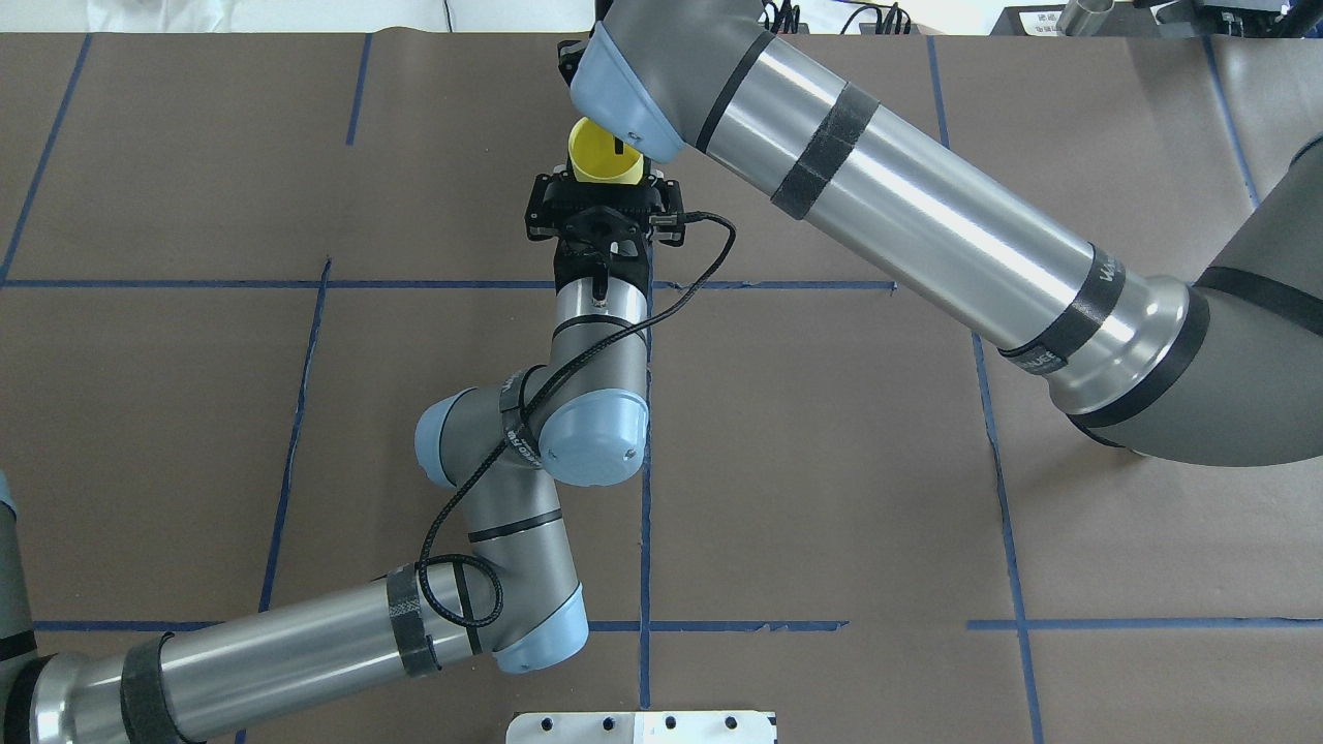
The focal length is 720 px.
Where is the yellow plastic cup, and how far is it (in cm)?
(592, 155), 63.6 cm
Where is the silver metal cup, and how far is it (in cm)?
(1078, 18), 107.6 cm
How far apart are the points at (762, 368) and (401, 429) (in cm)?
42.3
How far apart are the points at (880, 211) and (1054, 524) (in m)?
0.570
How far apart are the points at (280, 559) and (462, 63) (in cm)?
69.4
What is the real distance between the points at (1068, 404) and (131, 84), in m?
1.208
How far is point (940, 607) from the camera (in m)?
0.766
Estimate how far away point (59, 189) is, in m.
0.935
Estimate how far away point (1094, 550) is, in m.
0.788
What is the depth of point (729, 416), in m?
0.836
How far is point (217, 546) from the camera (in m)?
0.782
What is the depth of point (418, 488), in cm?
80.1
